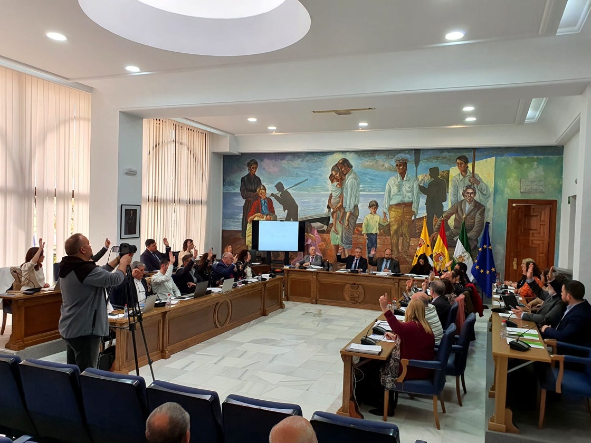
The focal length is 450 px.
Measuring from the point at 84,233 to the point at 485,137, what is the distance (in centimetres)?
994

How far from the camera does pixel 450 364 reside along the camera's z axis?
17.4 feet

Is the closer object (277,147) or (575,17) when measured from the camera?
(575,17)

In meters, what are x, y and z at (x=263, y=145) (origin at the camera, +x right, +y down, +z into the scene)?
(-1.00, -2.33, 13.85)

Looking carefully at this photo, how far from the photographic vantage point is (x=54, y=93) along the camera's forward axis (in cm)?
905

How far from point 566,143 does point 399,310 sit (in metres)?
7.14

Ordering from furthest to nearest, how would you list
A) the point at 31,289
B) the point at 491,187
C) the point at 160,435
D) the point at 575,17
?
the point at 491,187
the point at 31,289
the point at 575,17
the point at 160,435

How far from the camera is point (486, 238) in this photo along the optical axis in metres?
10.9

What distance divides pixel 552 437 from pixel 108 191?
7.96 m

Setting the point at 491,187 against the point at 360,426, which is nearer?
the point at 360,426

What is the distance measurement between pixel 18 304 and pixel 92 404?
13.3 ft

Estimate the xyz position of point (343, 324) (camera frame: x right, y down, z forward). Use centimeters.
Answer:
(101, 214, 936)

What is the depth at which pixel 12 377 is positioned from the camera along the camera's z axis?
137 inches

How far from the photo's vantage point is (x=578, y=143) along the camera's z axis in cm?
937

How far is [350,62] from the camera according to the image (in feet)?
23.5

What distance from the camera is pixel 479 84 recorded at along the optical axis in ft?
21.1

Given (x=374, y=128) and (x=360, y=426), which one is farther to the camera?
(x=374, y=128)

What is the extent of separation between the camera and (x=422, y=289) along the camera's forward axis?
7.91 m

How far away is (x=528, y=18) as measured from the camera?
4943 mm

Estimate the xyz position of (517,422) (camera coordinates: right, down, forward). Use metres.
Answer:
(2.34, 2.11, 4.71)

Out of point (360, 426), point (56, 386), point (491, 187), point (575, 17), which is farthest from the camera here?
point (491, 187)

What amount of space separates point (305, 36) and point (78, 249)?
363cm

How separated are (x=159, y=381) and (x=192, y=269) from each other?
5.73 meters
